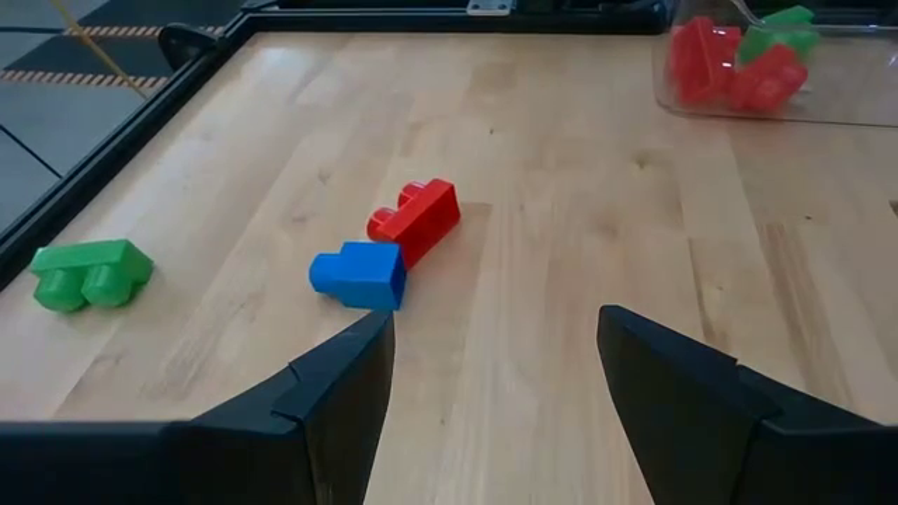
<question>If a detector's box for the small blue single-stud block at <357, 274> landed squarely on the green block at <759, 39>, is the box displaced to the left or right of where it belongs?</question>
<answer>Right.</answer>
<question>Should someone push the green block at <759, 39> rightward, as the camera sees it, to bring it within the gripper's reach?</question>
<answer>No.</answer>
